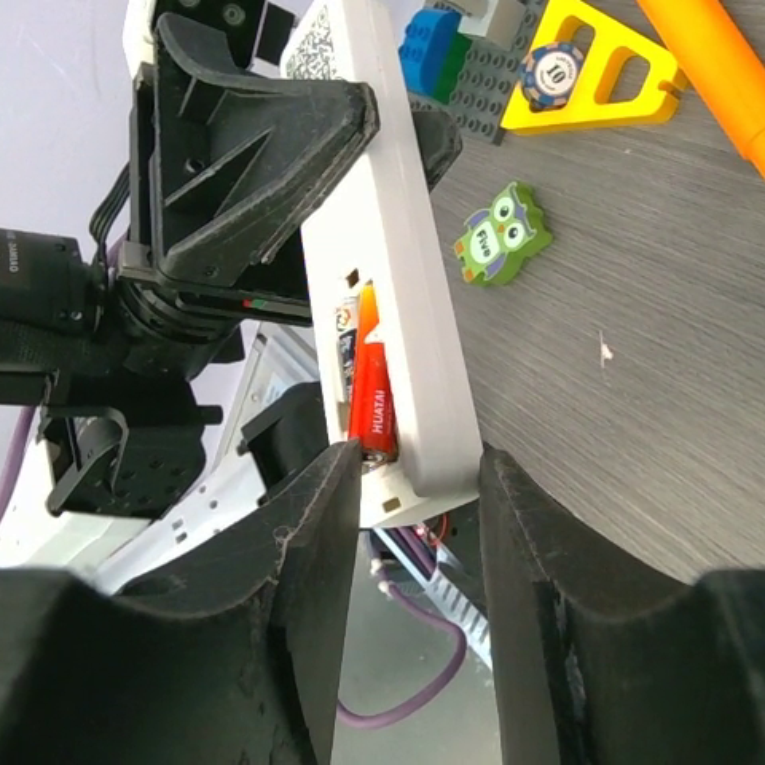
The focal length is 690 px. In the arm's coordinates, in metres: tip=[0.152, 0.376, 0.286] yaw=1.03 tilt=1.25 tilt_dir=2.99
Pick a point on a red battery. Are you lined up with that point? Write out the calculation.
Red battery: at (370, 400)
Spot straight below the gripper: (416, 462)
Gap right in the picture ≈ -0.010 m
Gap up in the picture ≈ 0.015 m
Picture right, in the arm's axes = (cos(yaw), sin(yaw)) = (cos(1.03), sin(1.03)) = (0.515, 0.857)
Picture up, in the arm's axes = (-sin(yaw), cos(yaw)) = (-0.857, 0.515)
Move = gap right × picture right + gap up × picture up = -0.010 × (0.515, 0.857) + 0.015 × (-0.857, 0.515) = (-0.018, -0.001) m
Target = tip + move = (0.152, 0.376) + (-0.018, -0.001) = (0.134, 0.375) m
Length of the move = √((-0.018)² + (-0.001)²) = 0.018 m
Lined up (within 0.02 m)? 0.018 < 0.02, so yes
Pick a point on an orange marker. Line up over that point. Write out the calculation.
Orange marker: at (725, 82)
Spot straight below the gripper: (416, 462)
Gap right in the picture ≈ -0.023 m (measured in the arm's xy plane; from this camera angle, the point appears right of the landing spot)
Gap up in the picture ≈ 0.210 m
Picture right, in the arm's axes = (cos(yaw), sin(yaw)) = (cos(1.03), sin(1.03)) = (0.515, 0.857)
Picture up, in the arm's axes = (-sin(yaw), cos(yaw)) = (-0.857, 0.515)
Move = gap right × picture right + gap up × picture up = -0.023 × (0.515, 0.857) + 0.210 × (-0.857, 0.515) = (-0.192, 0.088) m
Target = tip + move = (0.152, 0.376) + (-0.192, 0.088) = (-0.040, 0.464) m
Length of the move = √((-0.192)² + 0.088²) = 0.211 m
Lined up to begin with (within 0.02 m)? 0.211 ≥ 0.02, so no
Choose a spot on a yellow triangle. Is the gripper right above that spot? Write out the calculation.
Yellow triangle: at (596, 66)
Spot straight below the gripper: (416, 462)
Gap right in the picture ≈ -0.107 m (measured in the arm's xy plane; from this camera angle, the point appears right of the landing spot)
Gap up in the picture ≈ 0.268 m
Picture right, in the arm's axes = (cos(yaw), sin(yaw)) = (cos(1.03), sin(1.03)) = (0.515, 0.857)
Picture up, in the arm's axes = (-sin(yaw), cos(yaw)) = (-0.857, 0.515)
Move = gap right × picture right + gap up × picture up = -0.107 × (0.515, 0.857) + 0.268 × (-0.857, 0.515) = (-0.285, 0.046) m
Target = tip + move = (0.152, 0.376) + (-0.285, 0.046) = (-0.133, 0.422) m
Length of the move = √((-0.285)² + 0.046²) = 0.289 m
Lined up (within 0.02 m)? 0.289 ≥ 0.02, so no
